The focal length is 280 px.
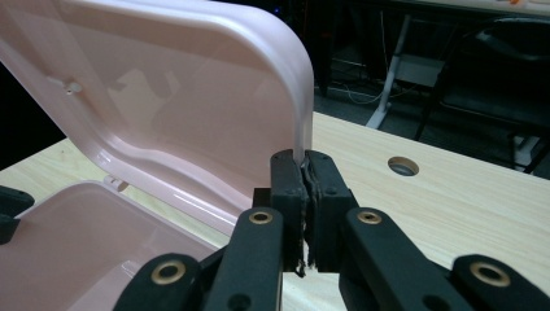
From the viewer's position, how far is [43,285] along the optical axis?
0.253m

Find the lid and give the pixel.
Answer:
(195,97)

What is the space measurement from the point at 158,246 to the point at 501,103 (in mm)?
1269

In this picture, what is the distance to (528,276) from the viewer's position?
12.70 inches

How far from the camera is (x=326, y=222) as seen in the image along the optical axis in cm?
7.8

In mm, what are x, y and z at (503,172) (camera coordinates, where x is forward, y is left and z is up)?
(457, -377, -28)

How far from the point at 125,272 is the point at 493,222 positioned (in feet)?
1.553

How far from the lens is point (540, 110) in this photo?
3.283 feet

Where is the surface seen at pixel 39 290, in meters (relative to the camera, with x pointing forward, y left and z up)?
(0.252, 0.211, -0.121)

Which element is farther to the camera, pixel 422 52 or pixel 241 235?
pixel 422 52

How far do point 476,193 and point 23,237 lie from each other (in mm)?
543

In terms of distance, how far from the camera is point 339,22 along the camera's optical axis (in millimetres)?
1966

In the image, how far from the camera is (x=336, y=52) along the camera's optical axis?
2.138 m

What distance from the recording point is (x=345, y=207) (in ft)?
0.253

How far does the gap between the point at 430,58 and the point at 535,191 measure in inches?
53.70

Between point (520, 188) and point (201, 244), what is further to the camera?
point (520, 188)

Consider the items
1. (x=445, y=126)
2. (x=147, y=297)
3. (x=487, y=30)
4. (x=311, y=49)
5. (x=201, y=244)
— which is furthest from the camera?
(x=311, y=49)

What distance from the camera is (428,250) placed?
346 millimetres
